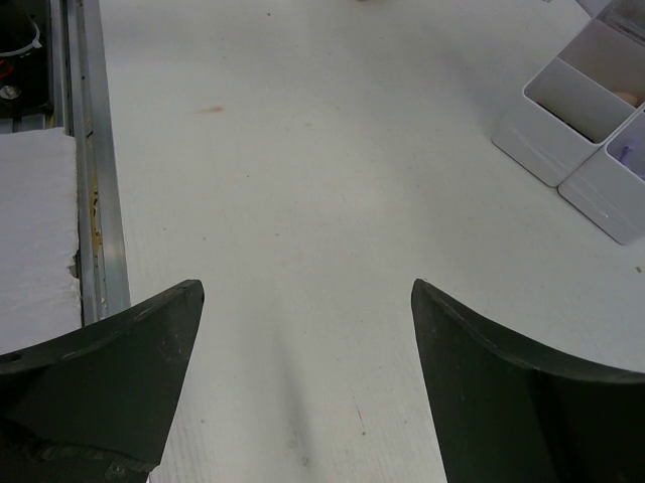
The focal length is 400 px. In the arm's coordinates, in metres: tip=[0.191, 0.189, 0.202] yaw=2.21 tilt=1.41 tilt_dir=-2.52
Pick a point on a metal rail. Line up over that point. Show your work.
Metal rail: at (96, 191)
Where the gripper would land: (282, 384)
Error right in the picture ≈ -0.189 m
Error up in the picture ≈ 0.170 m
Picture right, in the arm's axes = (cos(yaw), sin(yaw)) = (cos(2.21), sin(2.21)) = (-0.597, 0.803)
Picture up, in the arm's axes = (-sin(yaw), cos(yaw)) = (-0.803, -0.597)
Move = error right * picture right + error up * picture up = -0.189 * (-0.597, 0.803) + 0.170 * (-0.803, -0.597) = (-0.024, -0.253) m
Target = tip + move = (0.191, 0.189) + (-0.024, -0.253) = (0.167, -0.064) m
Length of the move = sqrt((-0.024)^2 + (-0.253)^2) = 0.254 m
Lined up already (within 0.02 m)? 0.254 >= 0.02, so no
